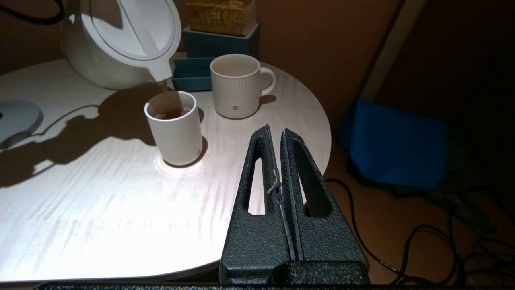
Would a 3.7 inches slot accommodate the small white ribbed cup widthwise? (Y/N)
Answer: N
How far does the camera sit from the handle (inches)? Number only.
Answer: 19.8
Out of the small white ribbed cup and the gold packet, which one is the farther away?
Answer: gold packet
